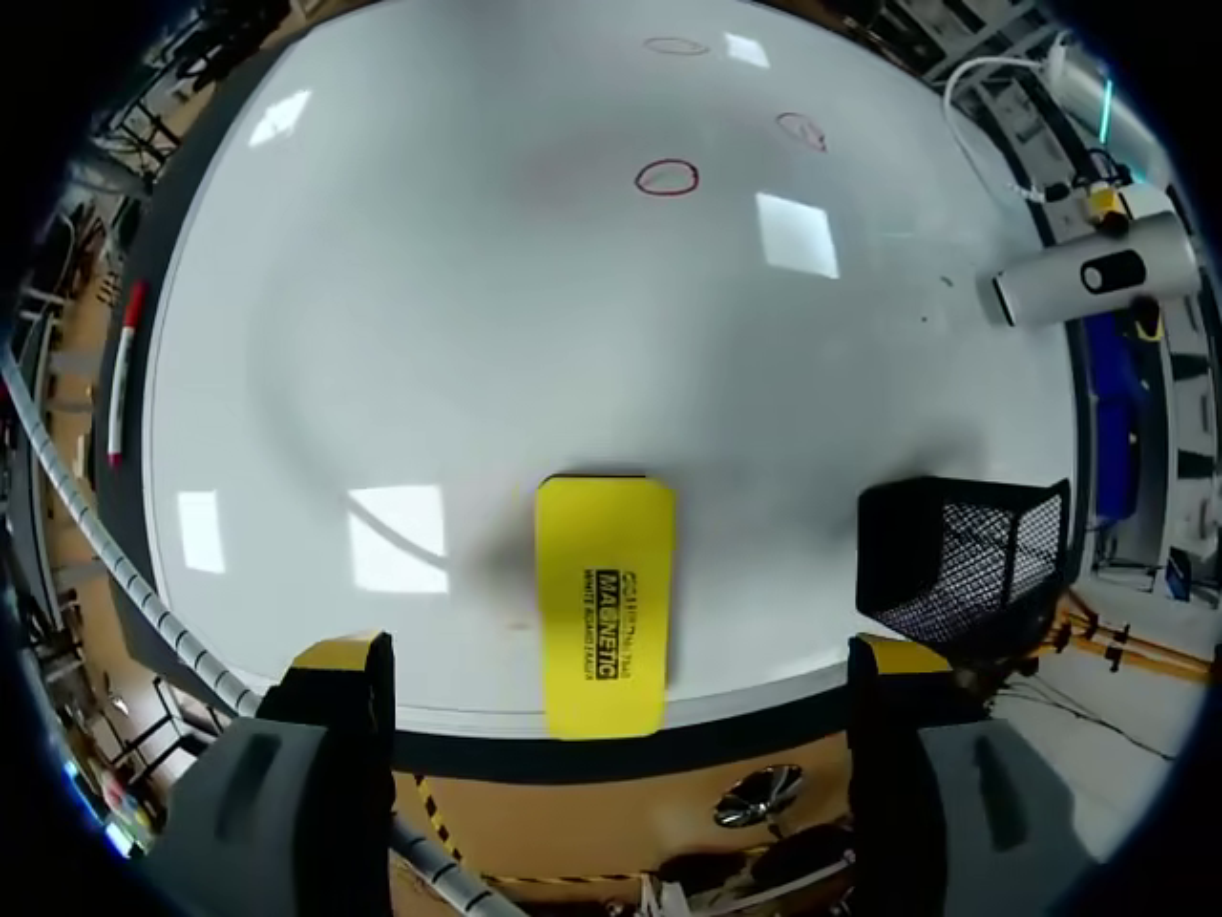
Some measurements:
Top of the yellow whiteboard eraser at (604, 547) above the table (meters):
0.027
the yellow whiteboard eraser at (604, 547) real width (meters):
0.047
